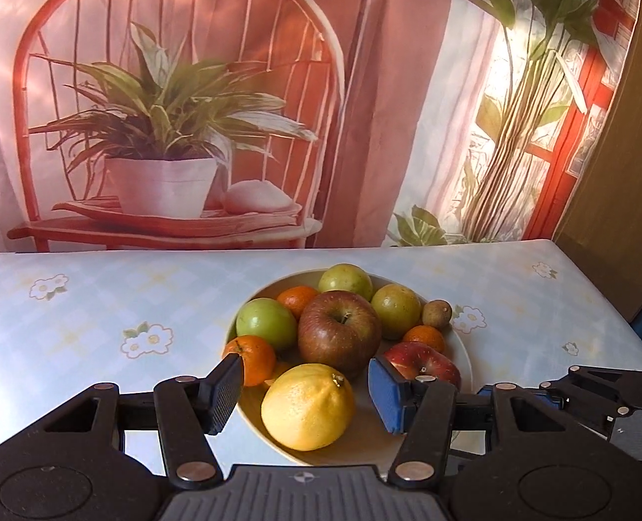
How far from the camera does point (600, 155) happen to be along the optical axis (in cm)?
52.6

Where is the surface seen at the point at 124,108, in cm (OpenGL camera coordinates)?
(-21.8, 17.3, -35.0)

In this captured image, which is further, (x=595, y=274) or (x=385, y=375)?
(x=595, y=274)

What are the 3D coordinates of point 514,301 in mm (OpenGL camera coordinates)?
(229, -46, -393)

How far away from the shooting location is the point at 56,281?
0.307 m

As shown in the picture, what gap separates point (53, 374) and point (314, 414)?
0.213m

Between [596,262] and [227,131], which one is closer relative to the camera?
[227,131]

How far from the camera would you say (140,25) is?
0.294 metres

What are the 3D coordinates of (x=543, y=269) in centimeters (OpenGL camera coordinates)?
(32.1, -1.0, -46.3)

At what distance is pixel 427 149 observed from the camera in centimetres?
49.1

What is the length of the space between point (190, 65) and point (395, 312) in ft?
1.061

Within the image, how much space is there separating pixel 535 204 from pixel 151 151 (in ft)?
2.032

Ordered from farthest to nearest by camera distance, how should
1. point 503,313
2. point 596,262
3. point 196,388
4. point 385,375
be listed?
point 596,262
point 503,313
point 385,375
point 196,388

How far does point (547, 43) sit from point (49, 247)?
0.790 m

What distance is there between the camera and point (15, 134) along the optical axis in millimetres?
322

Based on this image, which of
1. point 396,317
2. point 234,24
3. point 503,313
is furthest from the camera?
point 503,313

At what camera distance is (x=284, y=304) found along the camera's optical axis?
11.60 inches

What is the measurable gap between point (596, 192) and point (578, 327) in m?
0.364

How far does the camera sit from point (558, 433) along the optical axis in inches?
2.45

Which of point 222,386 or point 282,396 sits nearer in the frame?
point 222,386

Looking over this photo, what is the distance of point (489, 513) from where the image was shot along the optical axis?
0.045 meters

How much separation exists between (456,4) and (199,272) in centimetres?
43.4

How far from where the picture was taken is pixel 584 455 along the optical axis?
0.174 ft
